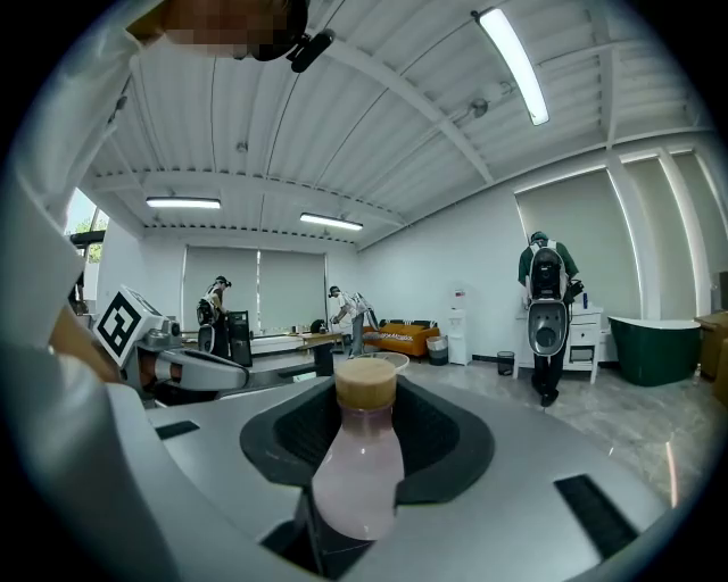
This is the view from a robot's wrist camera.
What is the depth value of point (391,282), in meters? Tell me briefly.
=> Point (391,282) sits 4.191 m from the camera.
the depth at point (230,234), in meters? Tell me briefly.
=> From the viewpoint of this photo, point (230,234) is 3.333 m away.
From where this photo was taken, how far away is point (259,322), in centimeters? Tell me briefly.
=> Along the camera's viewing axis, point (259,322) is 380.8 cm out.
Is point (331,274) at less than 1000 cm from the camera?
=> Yes
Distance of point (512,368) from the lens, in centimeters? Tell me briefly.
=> Seen from the camera, point (512,368) lies at a depth of 172.4 cm.
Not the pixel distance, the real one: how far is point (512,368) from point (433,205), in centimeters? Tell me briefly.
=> Going straight from point (512,368) to point (433,205) covers 298.7 cm.
